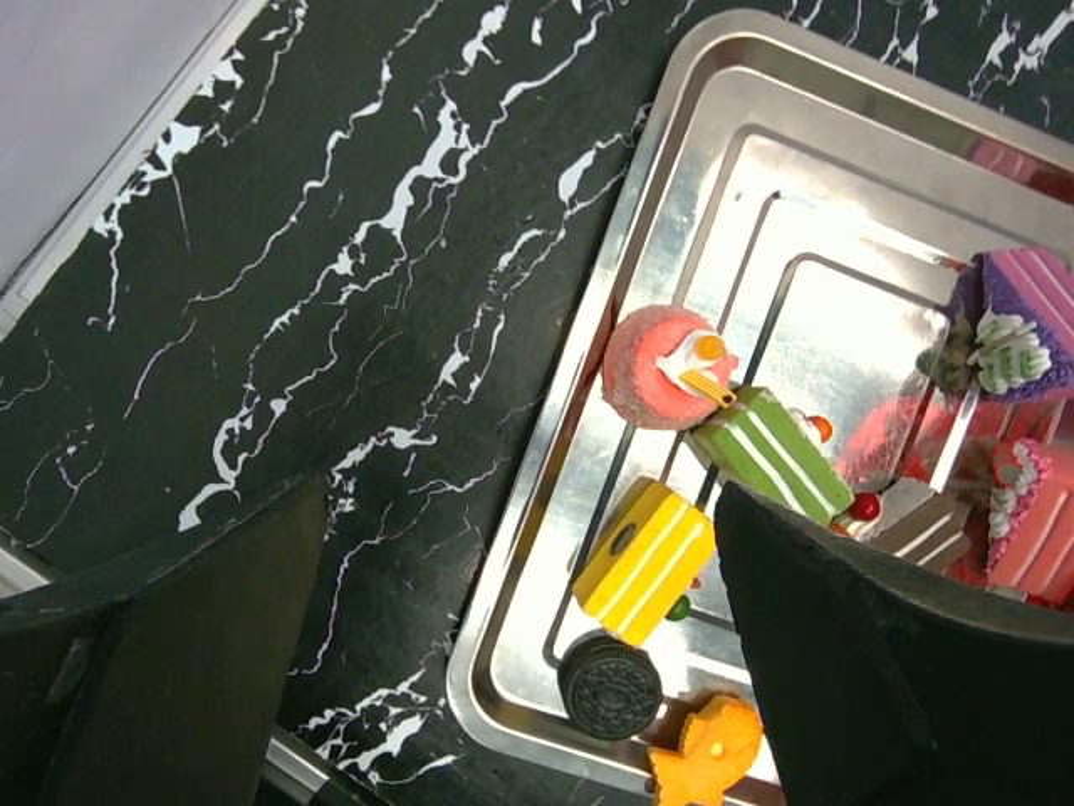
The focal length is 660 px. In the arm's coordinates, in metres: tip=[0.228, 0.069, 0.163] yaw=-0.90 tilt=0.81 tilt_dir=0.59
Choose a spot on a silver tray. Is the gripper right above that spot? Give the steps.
Silver tray: pixel (811, 188)
Going straight down, the gripper lands at: (495, 429)
Error right in the picture ≈ 0.143 m
Error up in the picture ≈ 0.110 m
Picture right, in the arm's axes = (cos(yaw), sin(yaw)) = (cos(-0.90), sin(-0.90)) = (0.622, -0.783)
Picture up, in the arm's axes = (-sin(yaw), cos(yaw)) = (0.783, 0.622)
Move = error right × picture right + error up × picture up = 0.143 × (0.622, -0.783) + 0.110 × (0.783, 0.622) = (0.175, -0.044) m
New position = tip + move = (0.228, 0.069) + (0.175, -0.044) = (0.403, 0.025) m
Length of the move = √(0.175² + (-0.044)²) = 0.180 m
Lined up (within 0.02 m)? 0.180 ≥ 0.02, so no
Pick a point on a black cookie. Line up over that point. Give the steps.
Black cookie: pixel (609, 680)
Going straight down, the gripper lands at: (495, 429)
Error right in the picture ≈ 0.051 m
Error up in the picture ≈ -0.112 m
Picture right, in the arm's axes = (cos(yaw), sin(yaw)) = (cos(-0.90), sin(-0.90)) = (0.622, -0.783)
Picture up, in the arm's axes = (-sin(yaw), cos(yaw)) = (0.783, 0.622)
Move = error right × picture right + error up × picture up = 0.051 × (0.622, -0.783) + (-0.112) × (0.783, 0.622) = (-0.056, -0.110) m
New position = tip + move = (0.228, 0.069) + (-0.056, -0.110) = (0.172, -0.041) m
Length of the move = √((-0.056)² + (-0.110)²) = 0.123 m
Lined up before the move (within 0.02 m)? 0.123 ≥ 0.02, so no
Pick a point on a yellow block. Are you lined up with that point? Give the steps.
Yellow block: pixel (658, 546)
Going straight down, the gripper lands at: (495, 429)
Error right in the picture ≈ 0.067 m
Error up in the picture ≈ -0.047 m
Picture right, in the arm's axes = (cos(yaw), sin(yaw)) = (cos(-0.90), sin(-0.90)) = (0.622, -0.783)
Picture up, in the arm's axes = (-sin(yaw), cos(yaw)) = (0.783, 0.622)
Move = error right × picture right + error up × picture up = 0.067 × (0.622, -0.783) + (-0.047) × (0.783, 0.622) = (0.005, -0.082) m
New position = tip + move = (0.228, 0.069) + (0.005, -0.082) = (0.233, -0.013) m
Length of the move = √(0.005² + (-0.082)²) = 0.082 m
Lined up (within 0.02 m)? 0.082 ≥ 0.02, so no
